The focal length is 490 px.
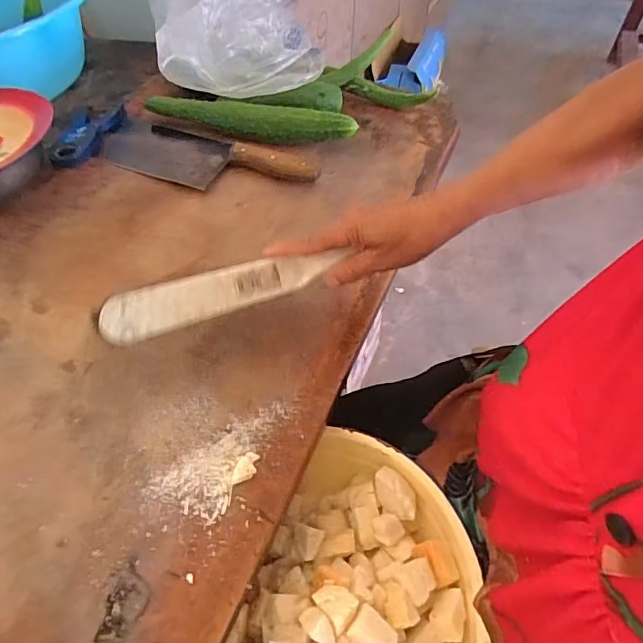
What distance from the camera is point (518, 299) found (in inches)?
51.65

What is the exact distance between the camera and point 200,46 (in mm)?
614

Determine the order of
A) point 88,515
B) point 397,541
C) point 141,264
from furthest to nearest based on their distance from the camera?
1. point 141,264
2. point 397,541
3. point 88,515

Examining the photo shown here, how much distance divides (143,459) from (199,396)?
6.6 centimetres

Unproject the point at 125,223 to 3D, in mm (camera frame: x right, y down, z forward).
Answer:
(-226, -113, 536)

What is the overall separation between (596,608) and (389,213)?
0.884 ft

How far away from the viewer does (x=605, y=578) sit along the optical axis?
22.8 cm

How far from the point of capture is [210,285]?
1.299ft

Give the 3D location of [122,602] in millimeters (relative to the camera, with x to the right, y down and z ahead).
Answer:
(-134, 186, 337)

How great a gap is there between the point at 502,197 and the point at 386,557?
11.81 inches

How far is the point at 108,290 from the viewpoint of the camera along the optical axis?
48.8 cm

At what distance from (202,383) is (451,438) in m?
0.217

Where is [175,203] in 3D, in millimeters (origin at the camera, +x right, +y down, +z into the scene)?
(-174, -140, 555)

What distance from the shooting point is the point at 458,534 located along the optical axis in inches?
15.67

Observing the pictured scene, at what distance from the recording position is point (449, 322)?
1288mm

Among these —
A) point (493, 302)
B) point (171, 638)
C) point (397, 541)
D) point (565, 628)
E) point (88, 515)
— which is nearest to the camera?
point (565, 628)

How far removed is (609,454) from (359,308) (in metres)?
0.274

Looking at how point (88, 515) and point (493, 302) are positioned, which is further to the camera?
point (493, 302)

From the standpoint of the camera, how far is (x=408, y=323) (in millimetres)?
1269

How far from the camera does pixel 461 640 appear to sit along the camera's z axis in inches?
14.56

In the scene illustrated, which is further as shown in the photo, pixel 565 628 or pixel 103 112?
pixel 103 112

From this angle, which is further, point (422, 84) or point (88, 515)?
point (422, 84)

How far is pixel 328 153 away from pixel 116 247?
29.5 cm
